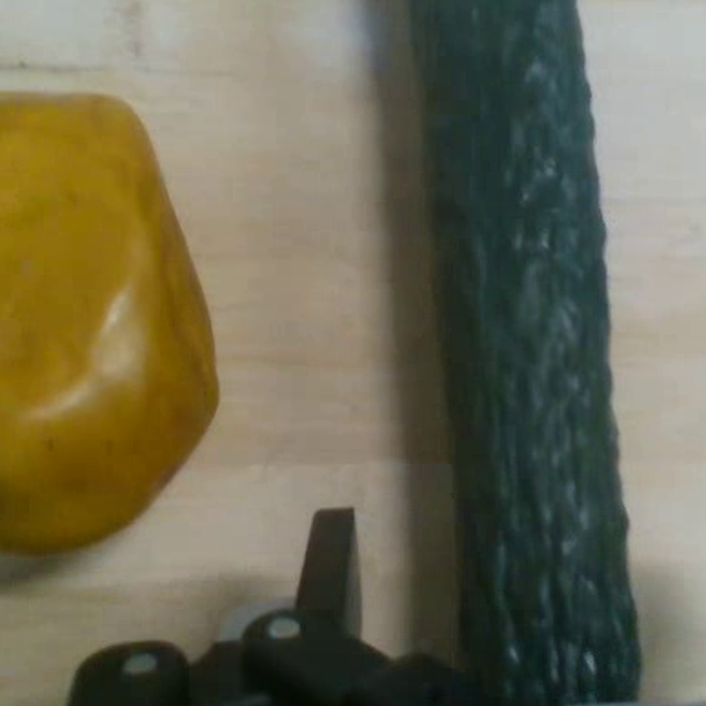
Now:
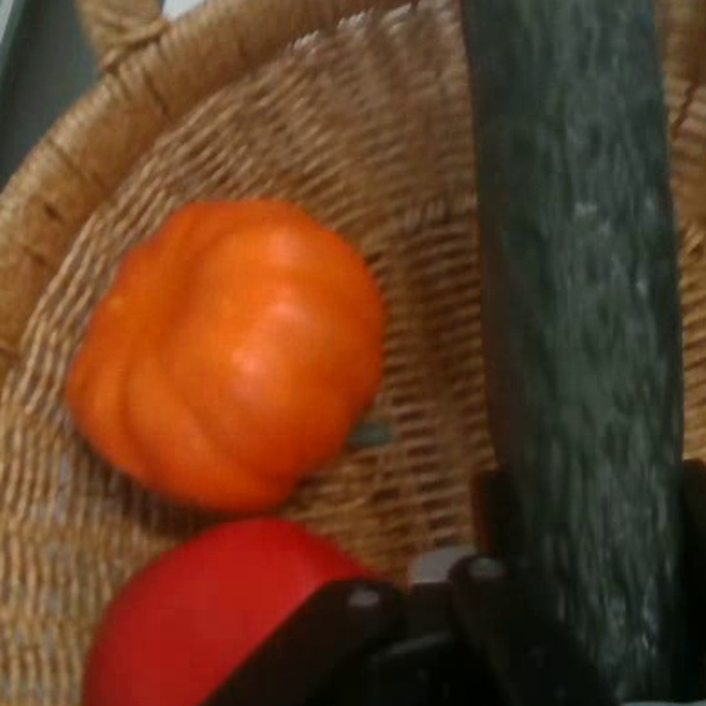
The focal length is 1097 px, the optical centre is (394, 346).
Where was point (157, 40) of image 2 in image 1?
out of view
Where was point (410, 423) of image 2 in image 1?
out of view
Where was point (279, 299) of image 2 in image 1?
out of view
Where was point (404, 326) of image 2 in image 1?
out of view
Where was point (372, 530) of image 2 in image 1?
out of view
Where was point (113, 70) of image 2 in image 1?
out of view
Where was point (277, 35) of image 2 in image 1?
out of view
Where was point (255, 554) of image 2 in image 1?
out of view
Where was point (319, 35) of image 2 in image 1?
out of view
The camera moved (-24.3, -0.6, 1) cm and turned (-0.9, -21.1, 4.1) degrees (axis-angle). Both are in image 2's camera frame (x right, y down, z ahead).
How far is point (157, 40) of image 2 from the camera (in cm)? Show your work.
Same point in image 1: out of view, so can't triangulate
Depth by eye ≈ 27.2 cm
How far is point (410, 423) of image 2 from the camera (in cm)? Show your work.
Same point in image 1: out of view, so can't triangulate
Depth by eye ≈ 29.0 cm
